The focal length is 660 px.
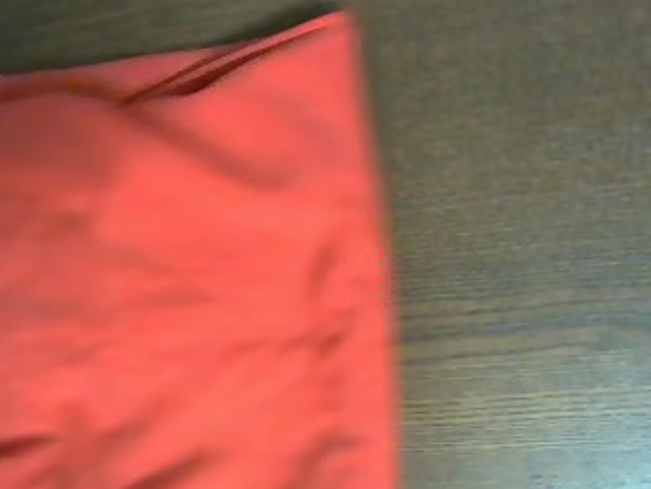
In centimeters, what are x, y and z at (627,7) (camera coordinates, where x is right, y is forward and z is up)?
(12.5, 29.6, 9.9)

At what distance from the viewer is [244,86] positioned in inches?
11.98

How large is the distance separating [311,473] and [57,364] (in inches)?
5.19

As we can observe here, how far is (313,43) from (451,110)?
2.67 inches

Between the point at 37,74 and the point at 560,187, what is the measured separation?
25.1cm

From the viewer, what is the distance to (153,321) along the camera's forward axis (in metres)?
0.307

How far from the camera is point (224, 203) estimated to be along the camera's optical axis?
30.7 cm

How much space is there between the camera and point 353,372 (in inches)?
11.69

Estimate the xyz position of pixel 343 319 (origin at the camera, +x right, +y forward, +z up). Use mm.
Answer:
(7, 297, -34)

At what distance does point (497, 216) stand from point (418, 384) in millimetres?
82

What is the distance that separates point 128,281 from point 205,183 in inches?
2.35

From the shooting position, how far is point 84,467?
1.004 feet

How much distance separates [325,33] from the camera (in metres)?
0.300

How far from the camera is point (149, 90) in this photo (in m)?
0.310

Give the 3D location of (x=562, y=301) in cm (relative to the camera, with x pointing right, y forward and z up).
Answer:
(10.1, 29.4, -2.5)

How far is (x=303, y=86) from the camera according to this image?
302 millimetres

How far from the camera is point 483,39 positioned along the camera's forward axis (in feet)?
0.986

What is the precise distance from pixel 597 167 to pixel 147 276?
20.6 centimetres
